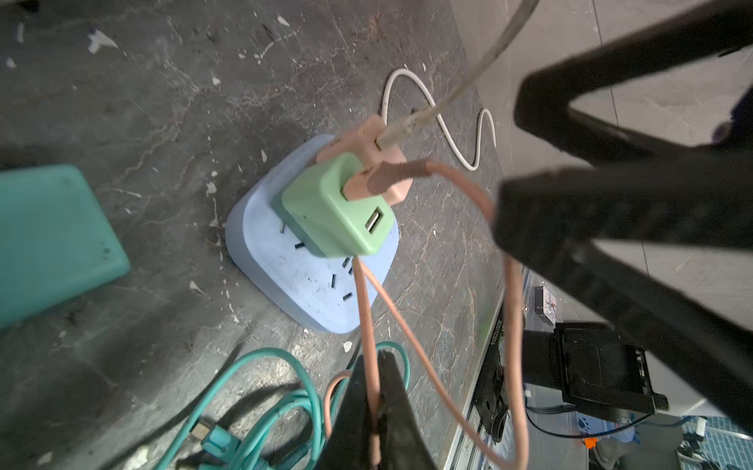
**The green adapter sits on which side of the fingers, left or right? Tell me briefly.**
The green adapter is positioned to the gripper's left.

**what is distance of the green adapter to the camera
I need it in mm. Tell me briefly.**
Measured from the camera, the green adapter is 104 millimeters away.

